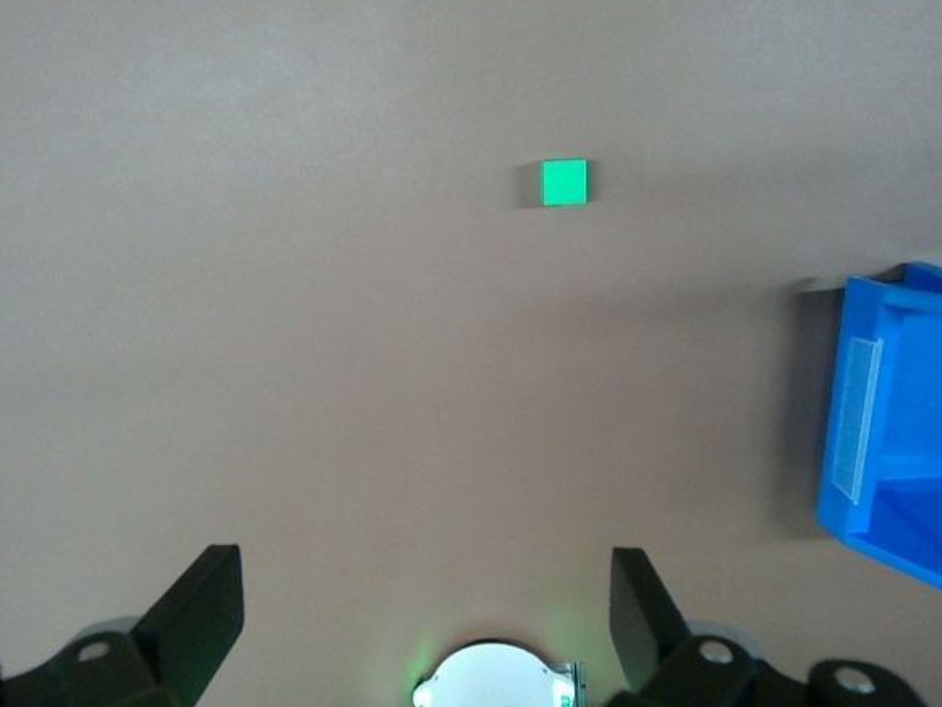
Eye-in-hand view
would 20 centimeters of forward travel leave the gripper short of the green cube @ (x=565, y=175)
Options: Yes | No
Yes
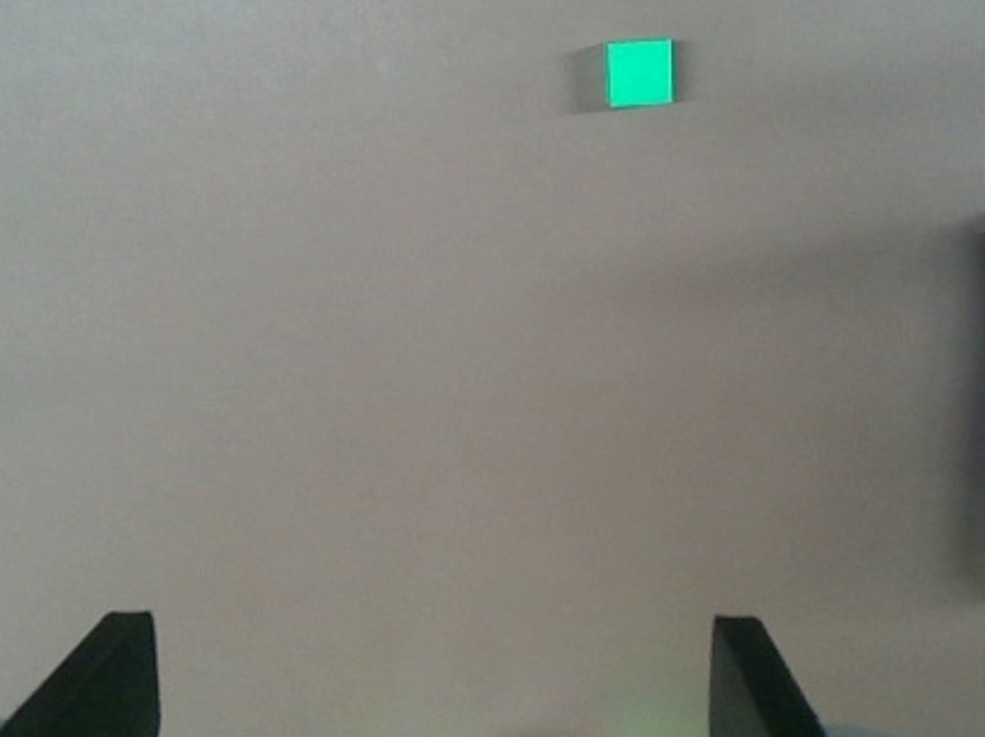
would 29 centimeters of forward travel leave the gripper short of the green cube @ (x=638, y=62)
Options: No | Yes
Yes
